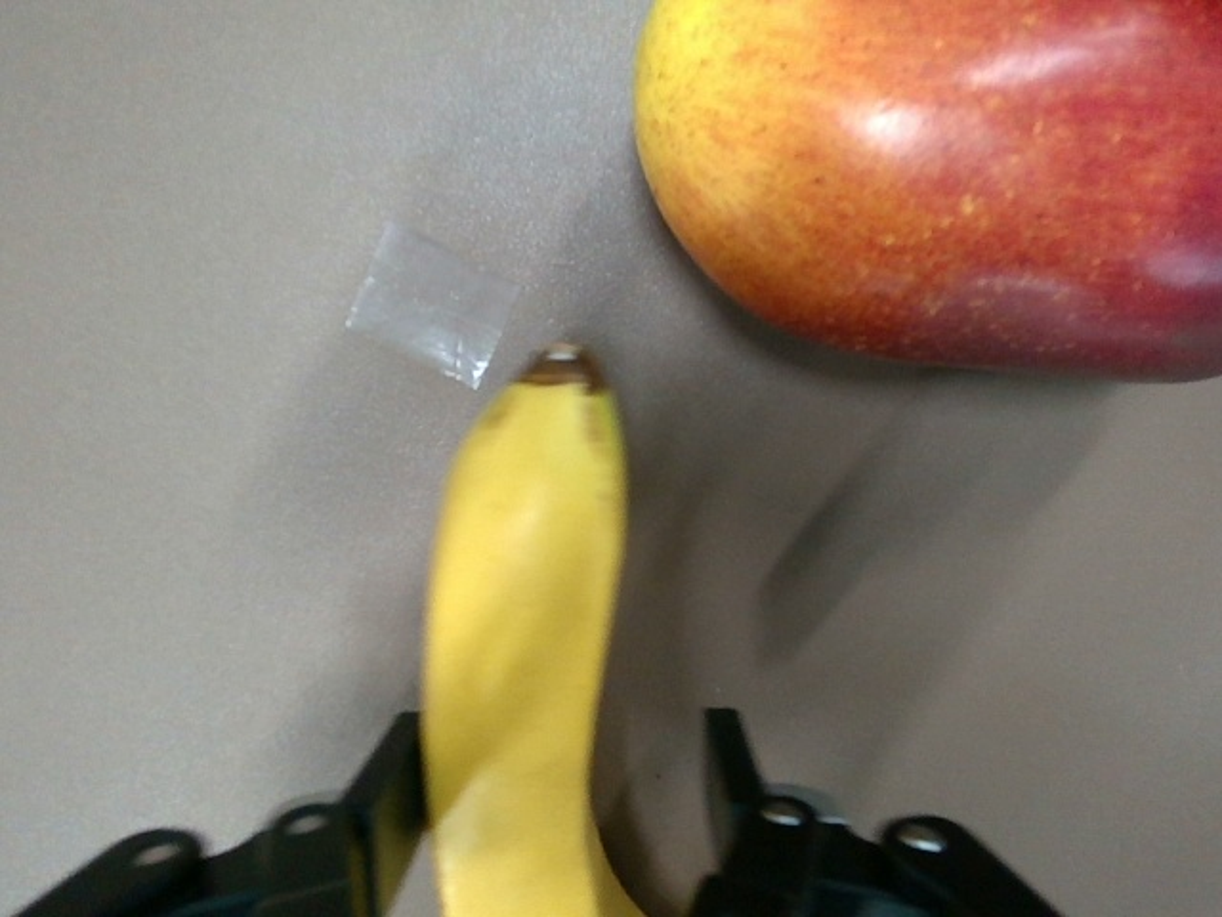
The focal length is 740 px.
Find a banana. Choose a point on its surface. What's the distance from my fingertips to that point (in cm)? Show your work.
Where the fingertips would meet: pixel (570, 746), depth ≈ 16.4 cm
Banana: pixel (527, 553), depth ≈ 11.8 cm
Forward = object depth − fingertip depth = 11.8 − 16.4 = -4.6 cm
Right of the fingertips ≈ -0.4 cm
Down from the fingertips ≈ -4.8 cm
Total distance = √(forward² + right² + down²) = √((-4.6)² + (-0.4)² + (-4.8)²) = 6.7 cm
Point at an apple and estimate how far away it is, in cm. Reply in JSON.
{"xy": [948, 182], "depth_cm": 10.0}
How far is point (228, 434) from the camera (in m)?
0.153
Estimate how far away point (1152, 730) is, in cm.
17.7
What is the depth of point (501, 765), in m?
0.127
